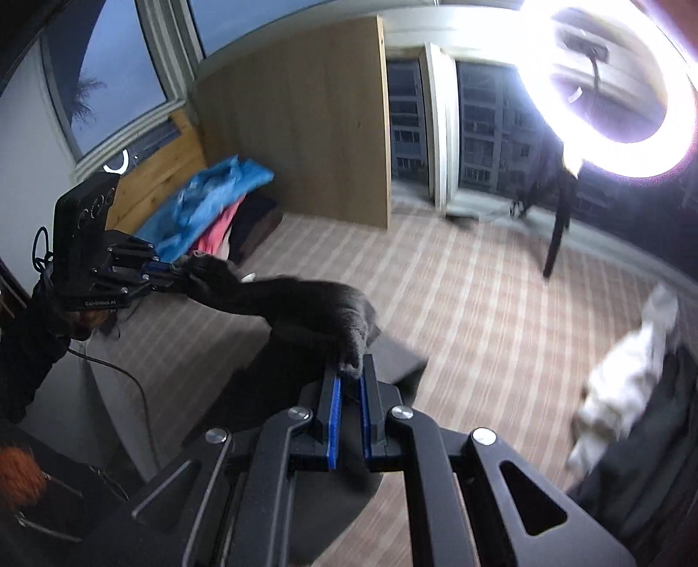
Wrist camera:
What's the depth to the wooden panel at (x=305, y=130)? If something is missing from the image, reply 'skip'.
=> 0.451 m
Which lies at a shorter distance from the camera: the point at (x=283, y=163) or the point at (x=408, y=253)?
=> the point at (x=408, y=253)
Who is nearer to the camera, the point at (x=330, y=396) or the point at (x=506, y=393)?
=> the point at (x=330, y=396)
